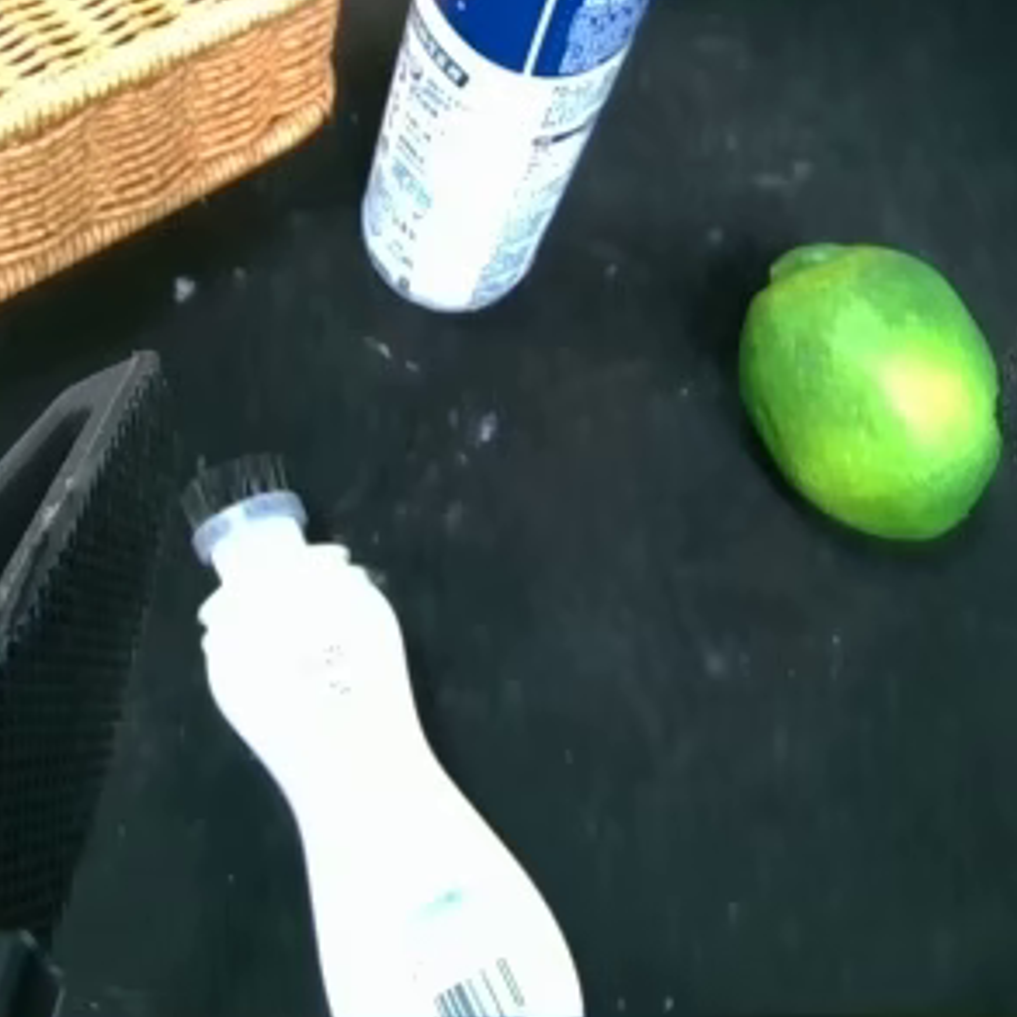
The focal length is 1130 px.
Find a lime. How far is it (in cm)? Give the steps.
Position in the image: (869, 366)
Edges: (869, 248), (869, 532)
Size in pixels = 532 - 248 = 284 px
Physical size ≈ 7.5 cm
Depth = focal length * physical size / size in pixels = 1130 * 7.5 / 284 = 29.8 cm
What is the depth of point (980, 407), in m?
0.29
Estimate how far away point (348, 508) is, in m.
0.29
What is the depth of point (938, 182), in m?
0.39
